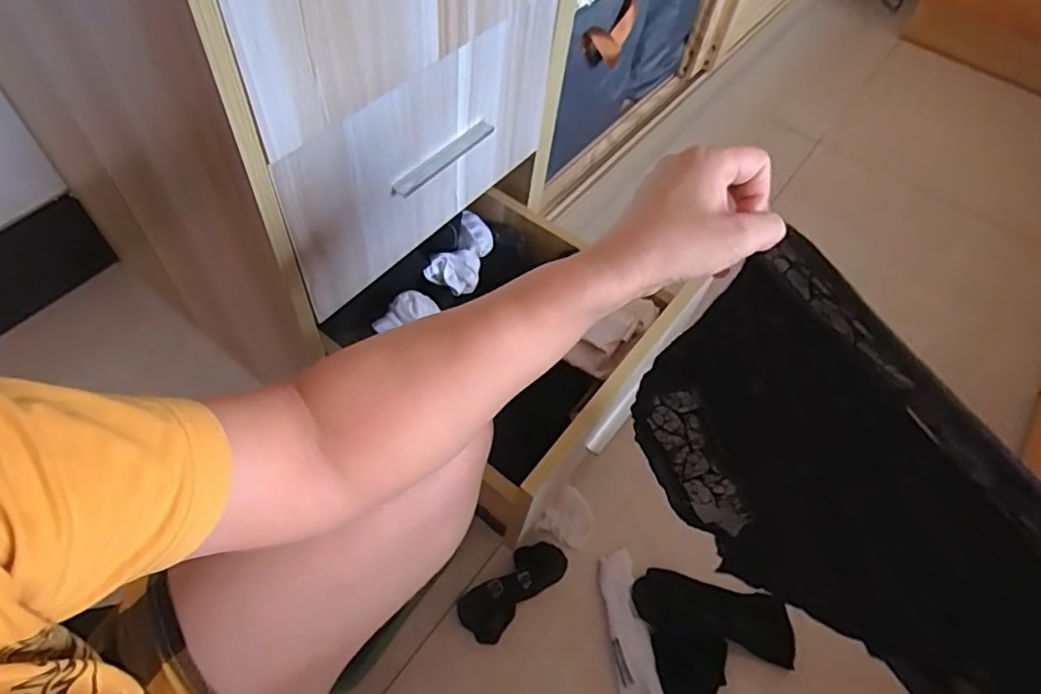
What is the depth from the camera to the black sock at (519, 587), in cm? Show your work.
Edge pixels: (468, 632), (556, 545)
Real span parallel to the image plane ≈ 15.3 cm
Apparent span = √((556 − 468)² + (632 − 545)²) = 124 px
Focal length ≈ 590 px
Depth = focal length × real span / apparent span = 590 × 15.3 / 124 = 72.8 cm
